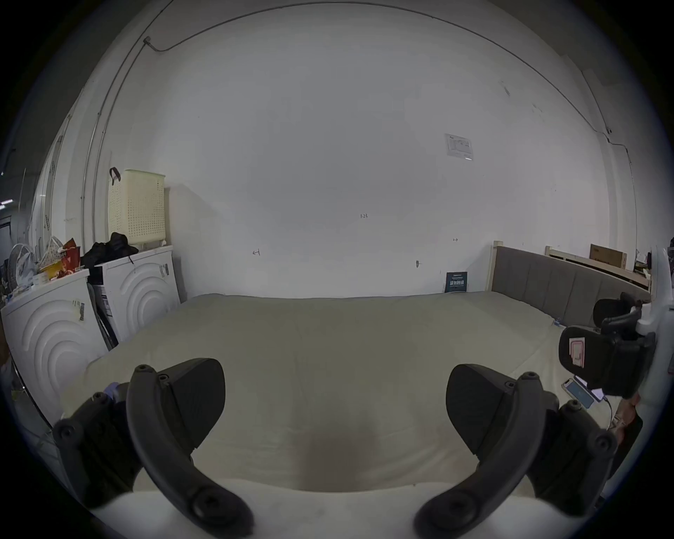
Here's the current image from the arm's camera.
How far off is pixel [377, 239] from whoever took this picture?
111.4 cm.
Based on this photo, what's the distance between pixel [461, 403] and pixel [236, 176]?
132.1 cm.
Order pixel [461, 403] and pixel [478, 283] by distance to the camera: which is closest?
Pixel [461, 403].
